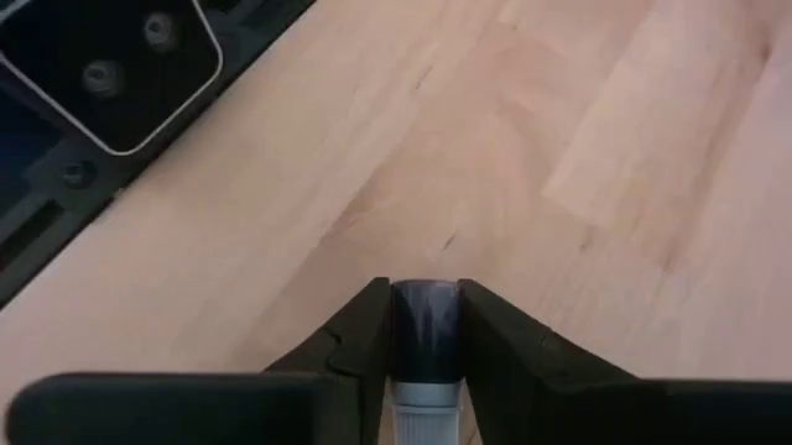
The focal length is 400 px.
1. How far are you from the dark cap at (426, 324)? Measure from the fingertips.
20 millimeters.
